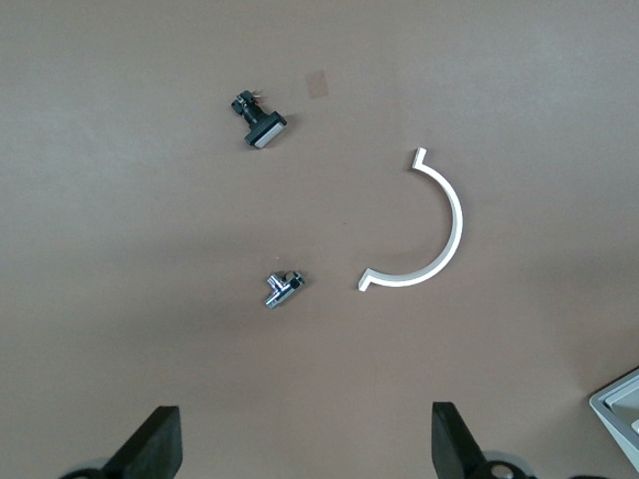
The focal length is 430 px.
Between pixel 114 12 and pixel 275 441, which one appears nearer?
pixel 114 12

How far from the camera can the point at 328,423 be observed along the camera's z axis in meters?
0.609

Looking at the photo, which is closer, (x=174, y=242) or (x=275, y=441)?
(x=174, y=242)

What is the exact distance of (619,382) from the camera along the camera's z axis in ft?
1.839

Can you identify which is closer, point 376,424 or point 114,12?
point 114,12

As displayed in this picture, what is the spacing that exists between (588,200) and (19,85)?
0.730 metres

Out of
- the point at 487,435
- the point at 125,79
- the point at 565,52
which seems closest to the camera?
the point at 565,52

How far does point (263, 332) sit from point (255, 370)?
0.197 feet

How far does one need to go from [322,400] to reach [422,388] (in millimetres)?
143

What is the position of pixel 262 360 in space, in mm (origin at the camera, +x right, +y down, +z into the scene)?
(-80, 171, 597)

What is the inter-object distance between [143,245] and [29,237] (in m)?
0.158

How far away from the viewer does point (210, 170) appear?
0.552 metres

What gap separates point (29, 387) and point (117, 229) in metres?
0.285

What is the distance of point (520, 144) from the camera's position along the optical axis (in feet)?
1.698

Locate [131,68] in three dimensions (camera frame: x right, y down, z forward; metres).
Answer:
(-0.231, -0.210, 0.535)

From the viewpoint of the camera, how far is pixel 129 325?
601mm

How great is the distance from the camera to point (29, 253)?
59.1cm

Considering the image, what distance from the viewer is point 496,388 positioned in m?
0.581

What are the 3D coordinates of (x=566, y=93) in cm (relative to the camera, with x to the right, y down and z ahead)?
(29.7, -17.5, 50.3)

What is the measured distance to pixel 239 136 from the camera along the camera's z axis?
0.541 metres

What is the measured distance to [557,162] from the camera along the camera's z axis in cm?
51.8

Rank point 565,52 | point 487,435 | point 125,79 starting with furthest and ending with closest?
point 487,435 > point 125,79 > point 565,52

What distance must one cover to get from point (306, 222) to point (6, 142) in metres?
0.400
